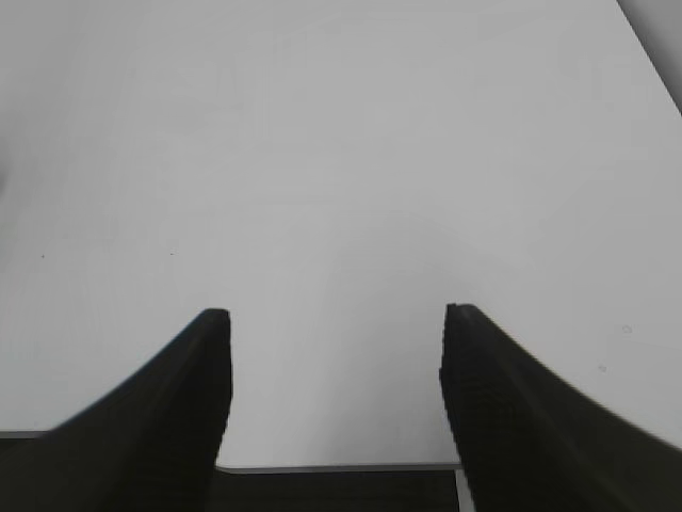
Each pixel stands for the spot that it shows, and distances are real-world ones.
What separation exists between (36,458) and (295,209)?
0.37m

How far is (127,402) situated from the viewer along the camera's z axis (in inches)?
3.17

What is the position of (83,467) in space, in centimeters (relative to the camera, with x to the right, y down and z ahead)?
(-3.2, 2.8, 6.4)

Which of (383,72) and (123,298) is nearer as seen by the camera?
(123,298)

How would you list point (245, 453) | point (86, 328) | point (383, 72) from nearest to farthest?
point (245, 453)
point (86, 328)
point (383, 72)

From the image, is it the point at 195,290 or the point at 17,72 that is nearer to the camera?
the point at 195,290

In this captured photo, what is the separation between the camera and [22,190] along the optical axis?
17.93 inches

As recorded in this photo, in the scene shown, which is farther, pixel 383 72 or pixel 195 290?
pixel 383 72

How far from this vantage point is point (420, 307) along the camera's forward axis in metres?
0.38

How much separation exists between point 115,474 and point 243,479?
0.29 m

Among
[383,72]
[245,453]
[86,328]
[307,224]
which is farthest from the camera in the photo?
[383,72]

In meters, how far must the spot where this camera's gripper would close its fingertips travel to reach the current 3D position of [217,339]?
0.03

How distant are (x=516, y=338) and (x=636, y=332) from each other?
0.08 m

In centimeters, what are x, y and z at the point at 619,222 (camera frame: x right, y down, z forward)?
(21.8, -1.1, 41.6)

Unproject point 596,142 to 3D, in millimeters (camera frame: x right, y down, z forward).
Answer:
(223, -83, 465)

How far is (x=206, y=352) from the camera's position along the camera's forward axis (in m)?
0.10

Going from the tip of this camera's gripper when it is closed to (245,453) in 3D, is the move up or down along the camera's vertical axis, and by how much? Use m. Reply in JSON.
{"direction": "down", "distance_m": 0.109}

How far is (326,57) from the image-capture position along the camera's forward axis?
0.55 m

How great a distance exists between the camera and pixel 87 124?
501 millimetres

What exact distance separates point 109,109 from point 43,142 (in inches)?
2.62

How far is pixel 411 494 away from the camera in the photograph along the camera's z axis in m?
0.33

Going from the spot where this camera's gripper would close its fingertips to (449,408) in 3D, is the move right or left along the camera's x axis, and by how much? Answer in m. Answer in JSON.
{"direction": "right", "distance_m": 0.025}

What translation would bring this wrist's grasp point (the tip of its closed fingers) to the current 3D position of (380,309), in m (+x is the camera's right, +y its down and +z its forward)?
(0.028, 0.028, 0.257)

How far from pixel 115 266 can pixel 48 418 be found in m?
0.12

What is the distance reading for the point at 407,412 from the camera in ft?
1.10

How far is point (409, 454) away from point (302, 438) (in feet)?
0.22

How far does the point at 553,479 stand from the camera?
0.07 m
